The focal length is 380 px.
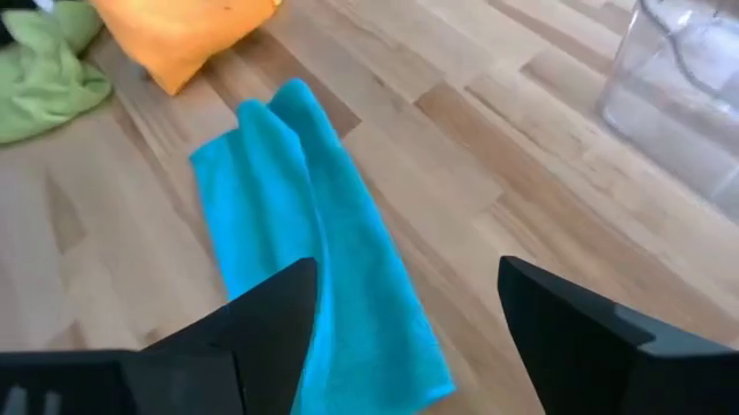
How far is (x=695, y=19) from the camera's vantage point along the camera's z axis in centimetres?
33.1

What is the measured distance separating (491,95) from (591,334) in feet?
1.01

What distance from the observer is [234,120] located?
37.6 centimetres

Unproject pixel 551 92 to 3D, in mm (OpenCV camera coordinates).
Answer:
(155, -102, 329)

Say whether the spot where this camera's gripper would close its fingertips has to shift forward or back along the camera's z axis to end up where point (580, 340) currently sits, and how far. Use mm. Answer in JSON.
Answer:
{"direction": "back", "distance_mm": 40}

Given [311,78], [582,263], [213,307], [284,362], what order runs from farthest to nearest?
1. [311,78]
2. [213,307]
3. [582,263]
4. [284,362]

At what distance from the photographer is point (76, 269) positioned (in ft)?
1.12

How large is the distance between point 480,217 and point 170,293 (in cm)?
26.9

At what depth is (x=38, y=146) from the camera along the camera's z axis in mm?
410

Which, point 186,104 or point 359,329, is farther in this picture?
point 186,104

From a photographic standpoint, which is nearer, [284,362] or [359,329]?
[284,362]

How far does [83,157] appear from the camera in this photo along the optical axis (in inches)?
15.45

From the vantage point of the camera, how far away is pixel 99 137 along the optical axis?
0.40m

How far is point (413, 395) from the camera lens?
0.846 ft

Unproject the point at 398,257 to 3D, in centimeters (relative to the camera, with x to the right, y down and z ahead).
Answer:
(1.8, 3.9, 29.4)

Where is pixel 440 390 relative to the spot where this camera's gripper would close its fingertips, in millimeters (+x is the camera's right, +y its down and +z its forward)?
(33, 107, 146)

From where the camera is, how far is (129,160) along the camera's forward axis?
1.248ft

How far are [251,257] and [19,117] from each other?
332 mm

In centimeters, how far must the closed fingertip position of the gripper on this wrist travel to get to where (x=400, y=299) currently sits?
18.1

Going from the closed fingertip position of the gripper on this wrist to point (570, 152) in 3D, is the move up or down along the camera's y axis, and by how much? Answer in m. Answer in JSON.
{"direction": "up", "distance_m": 0.064}

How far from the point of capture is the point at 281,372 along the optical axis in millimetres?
76

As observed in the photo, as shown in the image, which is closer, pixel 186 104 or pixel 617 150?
pixel 617 150

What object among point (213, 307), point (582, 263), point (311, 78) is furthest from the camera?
point (311, 78)

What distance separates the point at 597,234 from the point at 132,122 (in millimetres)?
460

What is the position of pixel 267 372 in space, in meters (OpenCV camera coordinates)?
(-0.020, 0.031, 0.070)

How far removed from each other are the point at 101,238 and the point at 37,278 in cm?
6.8

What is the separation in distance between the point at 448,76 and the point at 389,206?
14.2cm
